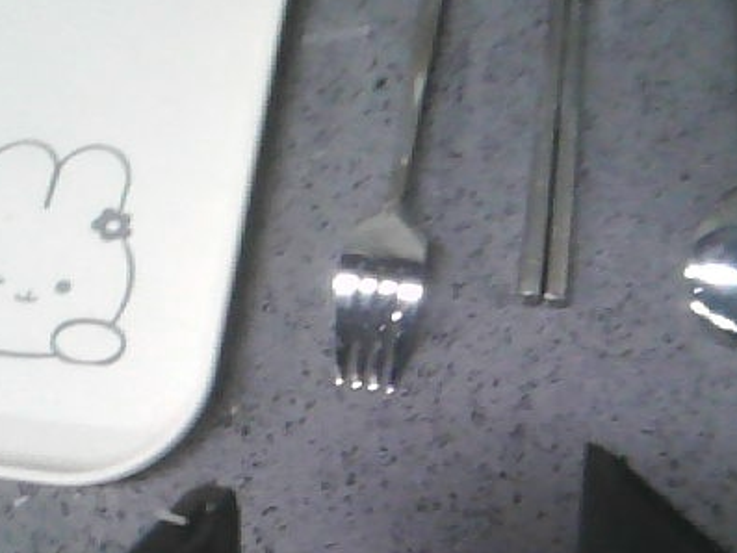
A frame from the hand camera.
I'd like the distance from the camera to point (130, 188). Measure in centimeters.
28.0 cm.
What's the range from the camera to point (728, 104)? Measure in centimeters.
Estimated at 28.5 cm.
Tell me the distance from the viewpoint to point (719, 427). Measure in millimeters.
It's roughly 244 mm from the lens.
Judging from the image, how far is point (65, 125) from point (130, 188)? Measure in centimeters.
They're about 3.2 cm apart.
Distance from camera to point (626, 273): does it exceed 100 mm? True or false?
true
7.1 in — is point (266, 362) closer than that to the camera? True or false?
false
